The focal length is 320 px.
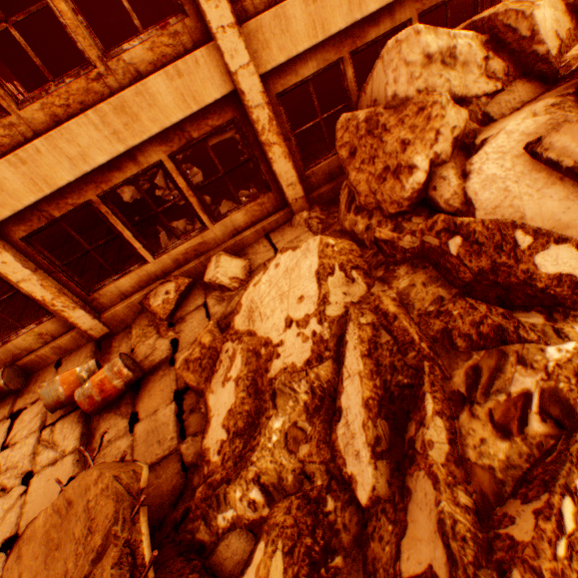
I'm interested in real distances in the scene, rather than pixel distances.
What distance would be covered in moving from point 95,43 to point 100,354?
18.0 feet

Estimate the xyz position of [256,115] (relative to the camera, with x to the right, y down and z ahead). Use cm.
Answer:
(-56, -296, 533)

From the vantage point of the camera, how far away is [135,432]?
4.98m

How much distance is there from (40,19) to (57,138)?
796 centimetres

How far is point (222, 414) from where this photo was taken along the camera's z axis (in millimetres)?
3983

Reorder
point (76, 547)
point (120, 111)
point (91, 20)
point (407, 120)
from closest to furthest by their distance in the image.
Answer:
point (76, 547) < point (407, 120) < point (120, 111) < point (91, 20)

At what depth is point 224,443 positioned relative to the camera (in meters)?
3.73

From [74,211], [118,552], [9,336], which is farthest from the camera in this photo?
[9,336]

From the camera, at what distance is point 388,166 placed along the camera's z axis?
4500mm

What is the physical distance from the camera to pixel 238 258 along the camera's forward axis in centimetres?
629

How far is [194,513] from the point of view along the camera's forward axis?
3.50 m

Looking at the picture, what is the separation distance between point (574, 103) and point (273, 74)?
427 centimetres

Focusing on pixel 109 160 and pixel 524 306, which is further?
pixel 109 160

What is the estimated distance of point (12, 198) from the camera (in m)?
4.91

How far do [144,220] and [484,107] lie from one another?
19.8 ft

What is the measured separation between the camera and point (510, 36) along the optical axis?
470 cm

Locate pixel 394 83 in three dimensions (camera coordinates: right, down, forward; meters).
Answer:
(1.45, -2.83, 4.31)

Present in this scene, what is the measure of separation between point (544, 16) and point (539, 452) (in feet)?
19.3

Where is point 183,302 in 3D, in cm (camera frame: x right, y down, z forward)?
(-218, 28, 658)

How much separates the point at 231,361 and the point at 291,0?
211 inches

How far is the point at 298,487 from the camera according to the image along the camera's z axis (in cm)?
314

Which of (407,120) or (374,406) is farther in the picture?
(407,120)

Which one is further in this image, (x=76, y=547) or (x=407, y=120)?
(x=407, y=120)
